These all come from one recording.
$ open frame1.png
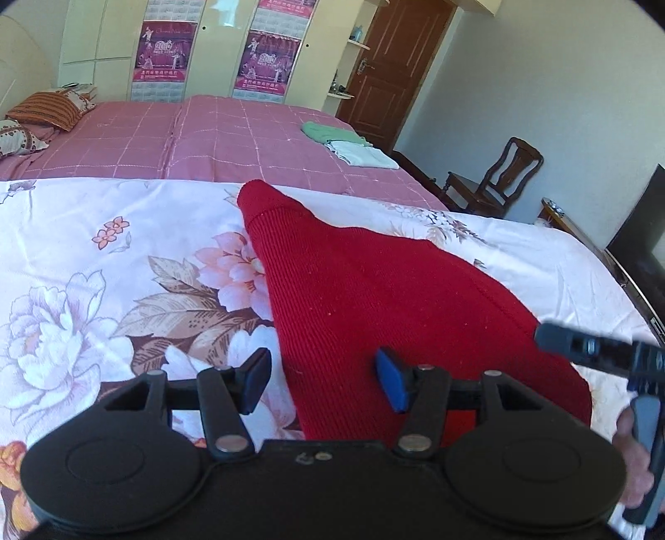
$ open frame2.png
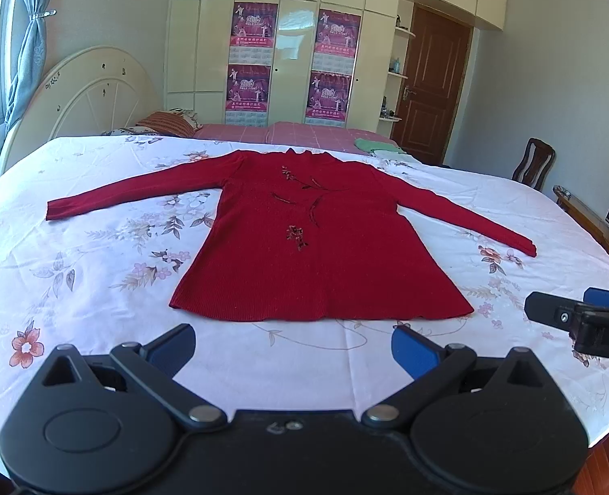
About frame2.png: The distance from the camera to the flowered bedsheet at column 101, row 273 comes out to 0.31 meters.
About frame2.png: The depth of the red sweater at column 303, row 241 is 0.42 meters.
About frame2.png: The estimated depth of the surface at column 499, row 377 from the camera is 0.07 meters.
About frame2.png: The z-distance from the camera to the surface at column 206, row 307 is 0.30 meters.
